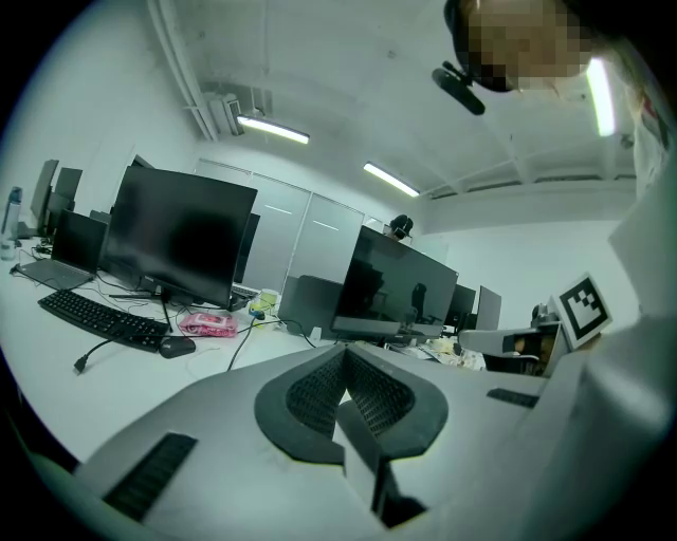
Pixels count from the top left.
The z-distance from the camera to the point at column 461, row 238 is 109 inches.
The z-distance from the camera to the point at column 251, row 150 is 93 inches.
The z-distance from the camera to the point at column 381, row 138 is 96 inches.
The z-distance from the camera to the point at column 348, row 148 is 118 inches.
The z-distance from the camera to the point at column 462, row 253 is 105 inches.
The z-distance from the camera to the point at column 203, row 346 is 13 inches.
